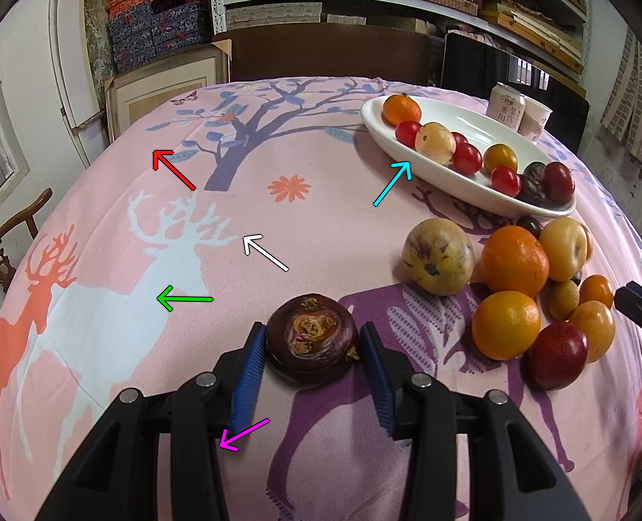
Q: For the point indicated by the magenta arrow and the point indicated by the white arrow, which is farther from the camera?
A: The point indicated by the white arrow.
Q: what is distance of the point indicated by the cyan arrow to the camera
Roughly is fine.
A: 19 cm.
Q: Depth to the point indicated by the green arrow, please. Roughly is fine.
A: 13 cm.
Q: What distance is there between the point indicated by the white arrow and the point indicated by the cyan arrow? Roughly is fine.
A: 13 cm.
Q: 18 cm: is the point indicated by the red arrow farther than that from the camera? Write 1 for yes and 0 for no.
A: 1
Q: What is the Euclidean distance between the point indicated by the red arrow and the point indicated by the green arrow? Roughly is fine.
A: 21 cm.
